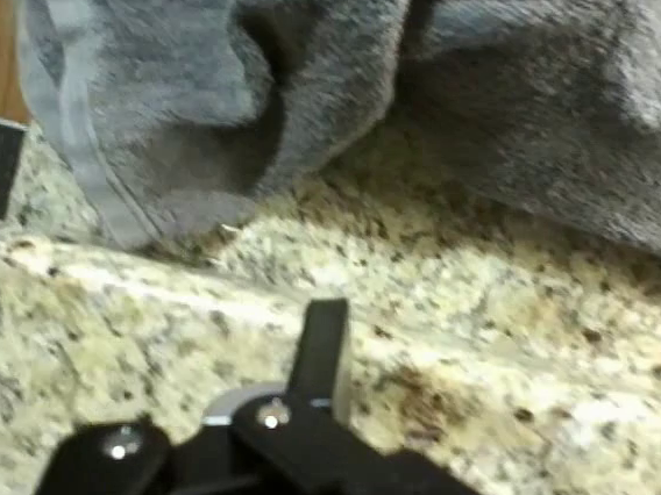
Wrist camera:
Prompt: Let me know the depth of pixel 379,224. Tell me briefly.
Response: 45.6 cm or so.

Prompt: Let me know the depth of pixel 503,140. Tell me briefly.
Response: 35.8 cm or so.

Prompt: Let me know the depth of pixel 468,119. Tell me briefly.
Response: 36.3 cm or so.

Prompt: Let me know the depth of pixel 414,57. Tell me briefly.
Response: 33.6 cm or so.

